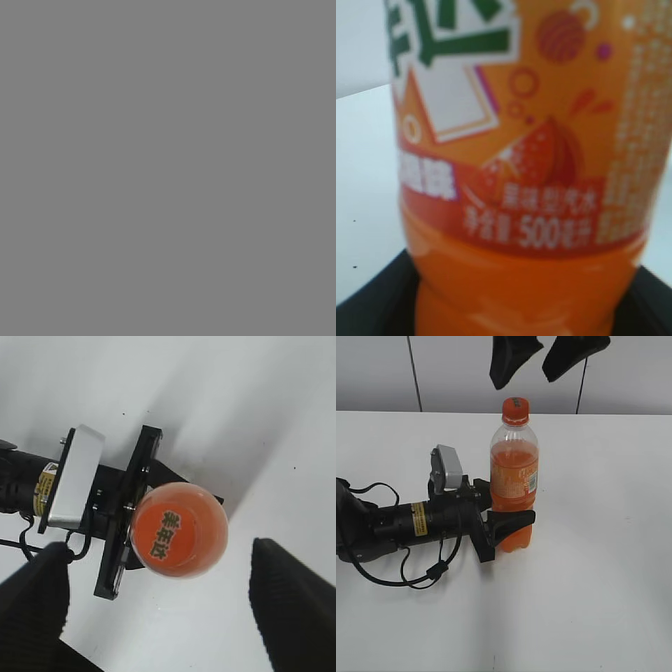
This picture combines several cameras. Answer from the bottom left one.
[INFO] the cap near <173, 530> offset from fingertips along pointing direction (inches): 1.3
